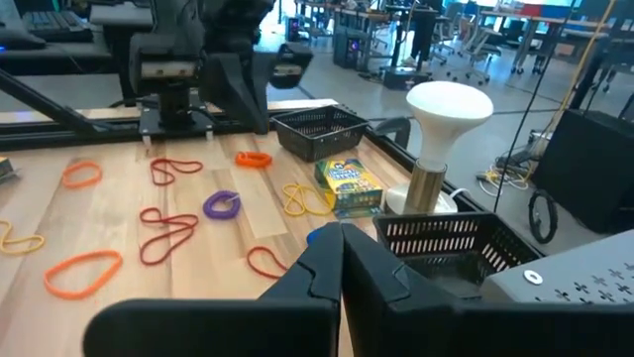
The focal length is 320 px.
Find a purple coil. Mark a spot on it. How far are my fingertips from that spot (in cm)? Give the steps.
Where the fingertips would meet: pixel (345, 236), depth ≈ 10.9 cm
Purple coil: pixel (223, 196), depth ≈ 44.5 cm
Forward = object depth - fingertip depth = 44.5 - 10.9 = 33.6 cm
Right of the fingertips ≈ -13.7 cm
Down from the fingertips ≈ 0.3 cm
Total distance = √(forward² + right² + down²) = √(33.6² + (-13.7)² + 0.3²) = 36.3 cm
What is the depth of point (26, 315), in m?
0.274
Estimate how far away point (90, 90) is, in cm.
93.1
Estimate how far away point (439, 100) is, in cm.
34.8
